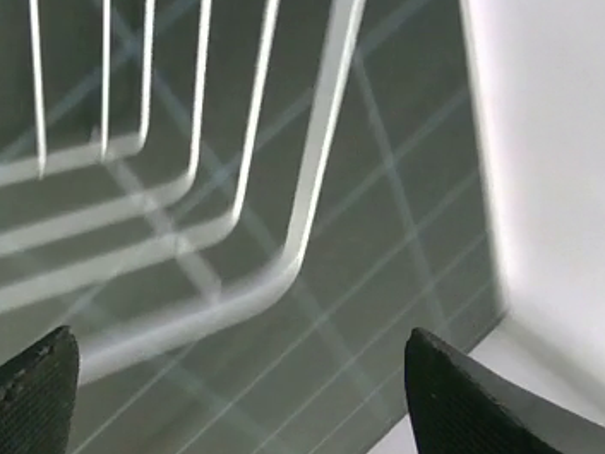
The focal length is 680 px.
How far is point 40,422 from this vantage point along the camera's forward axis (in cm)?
11.7

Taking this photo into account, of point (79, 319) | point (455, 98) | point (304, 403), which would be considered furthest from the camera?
point (304, 403)

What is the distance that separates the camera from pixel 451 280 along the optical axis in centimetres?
69.5

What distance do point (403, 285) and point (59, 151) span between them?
0.393 m

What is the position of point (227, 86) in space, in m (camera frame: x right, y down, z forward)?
(-0.040, -0.074, 0.357)

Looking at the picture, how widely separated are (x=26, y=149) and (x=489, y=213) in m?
0.478

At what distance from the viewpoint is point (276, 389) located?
1.920ft

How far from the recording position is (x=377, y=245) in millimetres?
557

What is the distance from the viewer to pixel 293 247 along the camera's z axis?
0.273 m

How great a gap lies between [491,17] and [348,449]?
1.713 feet

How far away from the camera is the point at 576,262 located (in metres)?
0.650

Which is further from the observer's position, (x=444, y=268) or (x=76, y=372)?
(x=444, y=268)

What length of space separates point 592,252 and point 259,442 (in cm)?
34.7

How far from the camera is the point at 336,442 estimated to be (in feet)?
2.452

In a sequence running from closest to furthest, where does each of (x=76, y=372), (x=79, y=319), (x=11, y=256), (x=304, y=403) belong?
(x=76, y=372), (x=11, y=256), (x=79, y=319), (x=304, y=403)

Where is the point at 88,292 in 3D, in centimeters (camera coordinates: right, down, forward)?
(-12.1, 3.7, 37.1)

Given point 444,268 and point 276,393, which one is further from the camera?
point 444,268

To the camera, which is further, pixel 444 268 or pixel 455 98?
pixel 444 268

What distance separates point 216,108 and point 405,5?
139 millimetres

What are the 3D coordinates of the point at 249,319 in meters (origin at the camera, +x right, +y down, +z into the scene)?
(-0.040, 0.069, 0.493)

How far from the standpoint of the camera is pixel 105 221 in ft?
1.154

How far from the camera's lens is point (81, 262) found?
357 mm

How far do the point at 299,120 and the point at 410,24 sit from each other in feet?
0.309
